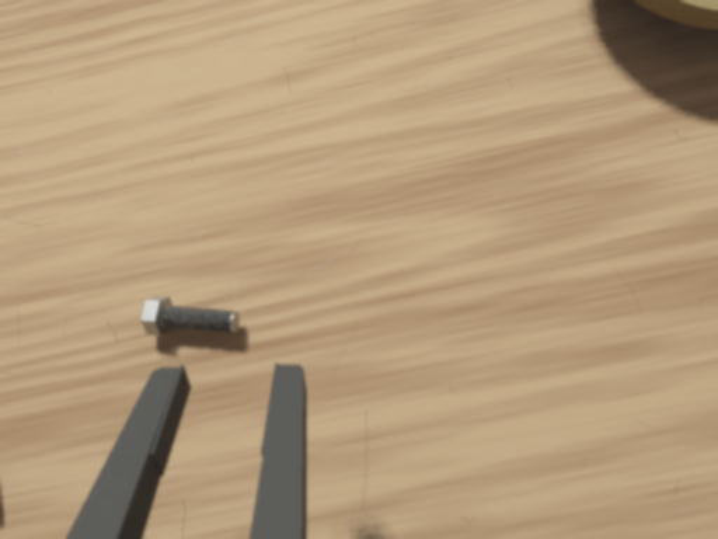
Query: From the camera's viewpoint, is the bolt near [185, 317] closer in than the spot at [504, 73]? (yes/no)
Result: Yes.
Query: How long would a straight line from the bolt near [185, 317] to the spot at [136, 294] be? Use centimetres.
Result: 2.2
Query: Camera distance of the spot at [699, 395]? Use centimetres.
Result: 12.3
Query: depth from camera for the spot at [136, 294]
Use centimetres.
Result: 14.9
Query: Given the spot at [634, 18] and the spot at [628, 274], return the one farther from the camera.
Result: spot at [634, 18]
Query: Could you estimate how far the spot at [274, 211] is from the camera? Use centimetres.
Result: 15.3
